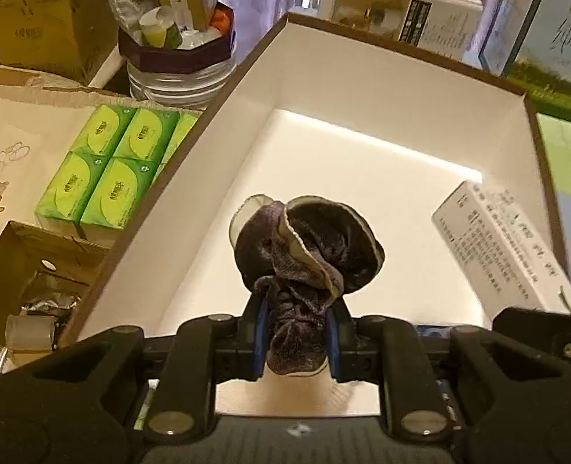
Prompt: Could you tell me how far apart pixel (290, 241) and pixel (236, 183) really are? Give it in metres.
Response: Approx. 0.241m.

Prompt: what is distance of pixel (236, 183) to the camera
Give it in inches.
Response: Approx. 14.4in.

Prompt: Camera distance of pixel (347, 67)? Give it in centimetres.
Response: Approx. 37.1cm.

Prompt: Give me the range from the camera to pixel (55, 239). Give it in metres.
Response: Approx. 0.481m.

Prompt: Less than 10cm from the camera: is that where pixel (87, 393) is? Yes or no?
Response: Yes.

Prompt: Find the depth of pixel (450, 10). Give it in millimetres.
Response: Approx. 411mm.

